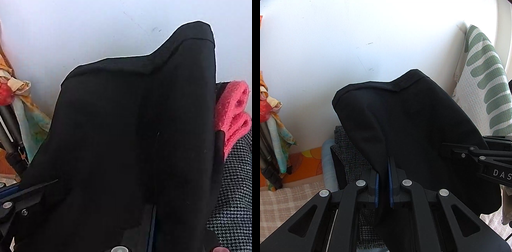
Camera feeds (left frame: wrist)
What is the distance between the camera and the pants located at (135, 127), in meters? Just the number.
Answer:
0.158
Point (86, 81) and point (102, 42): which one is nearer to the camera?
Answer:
point (86, 81)
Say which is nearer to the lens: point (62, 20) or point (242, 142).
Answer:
point (242, 142)
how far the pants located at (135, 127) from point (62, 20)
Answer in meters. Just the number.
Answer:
0.183
